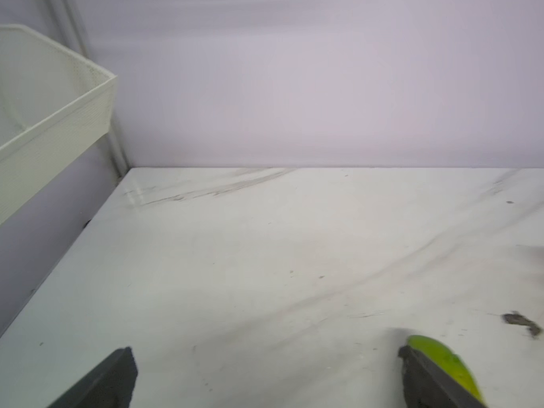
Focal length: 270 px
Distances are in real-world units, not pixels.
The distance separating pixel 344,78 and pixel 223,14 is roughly 7.7 inches.
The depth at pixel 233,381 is 9.0 inches.
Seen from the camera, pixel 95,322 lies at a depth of 10.8 inches.
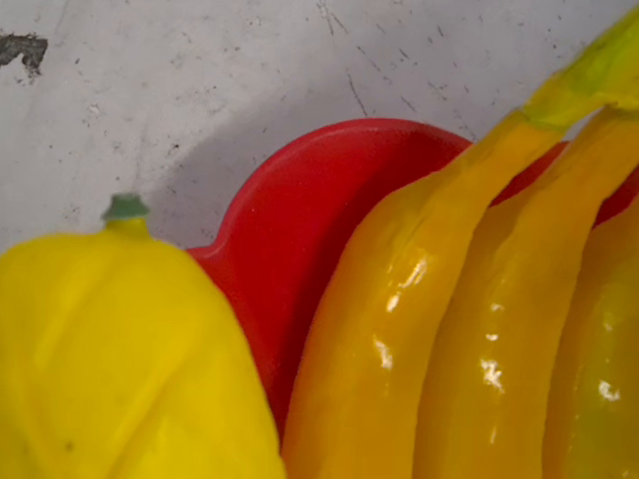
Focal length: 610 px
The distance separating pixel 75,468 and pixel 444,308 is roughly 5.3 inches.
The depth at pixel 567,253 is 7.2 inches.
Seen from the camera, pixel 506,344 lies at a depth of 7.3 inches.
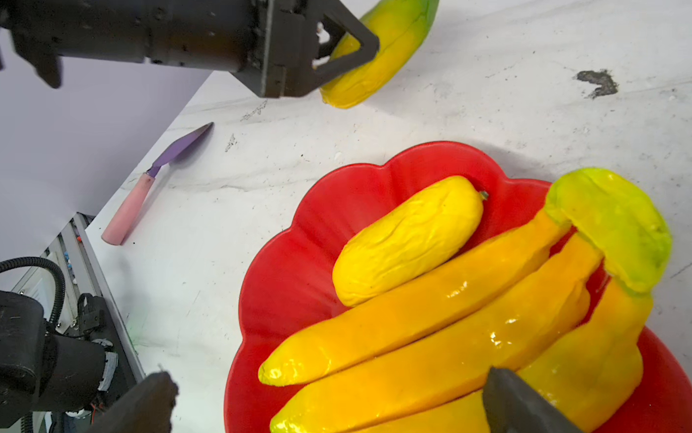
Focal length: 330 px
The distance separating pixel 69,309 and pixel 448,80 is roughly 21.6 inches.
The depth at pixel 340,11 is 8.0 inches.
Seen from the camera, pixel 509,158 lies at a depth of 10.7 inches.
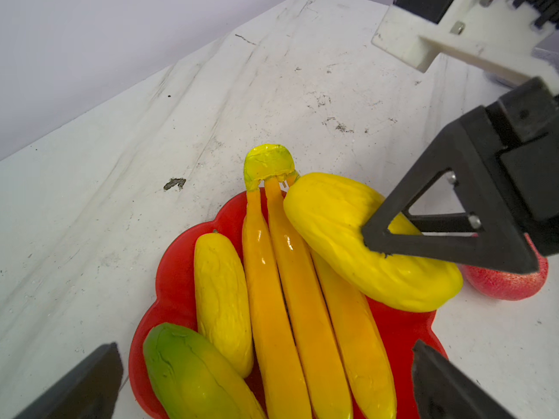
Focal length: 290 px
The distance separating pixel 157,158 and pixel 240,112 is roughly 5.8 inches.
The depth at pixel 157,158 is 16.9 inches.
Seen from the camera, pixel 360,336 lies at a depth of 9.0 inches.
